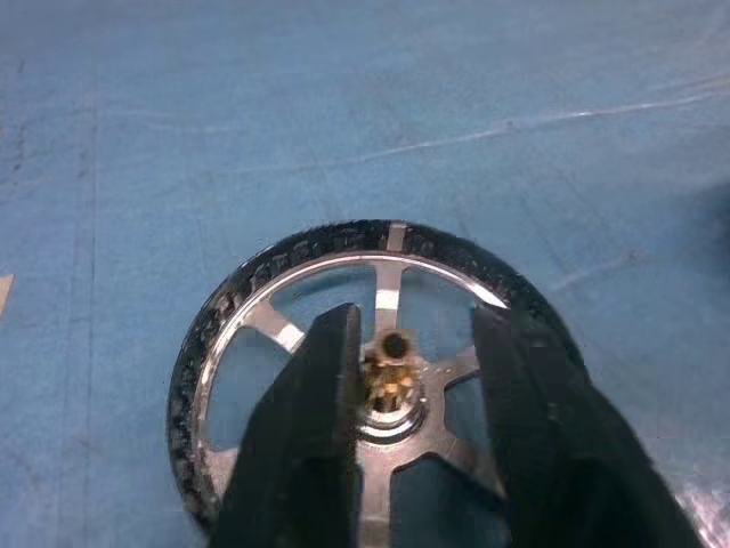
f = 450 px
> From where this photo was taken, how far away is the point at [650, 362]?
roughly 4.2 inches
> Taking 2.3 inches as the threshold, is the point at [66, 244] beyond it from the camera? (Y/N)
Y
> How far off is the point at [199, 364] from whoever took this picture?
roughly 4.6 inches
